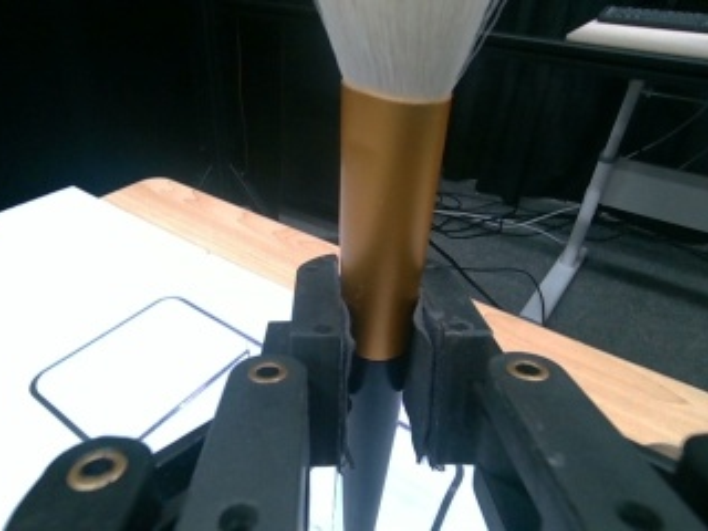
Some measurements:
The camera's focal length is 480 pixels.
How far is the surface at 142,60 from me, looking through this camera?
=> 115.6 cm from the camera.
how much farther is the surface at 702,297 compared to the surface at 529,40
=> The surface at 702,297 is 70.5 cm farther back.
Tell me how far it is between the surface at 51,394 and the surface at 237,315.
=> They're about 12.2 cm apart.
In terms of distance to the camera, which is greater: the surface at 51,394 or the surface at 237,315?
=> Looks like the surface at 237,315.
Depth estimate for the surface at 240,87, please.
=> Approximately 137.6 cm.
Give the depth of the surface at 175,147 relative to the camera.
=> Close to 134.3 cm.
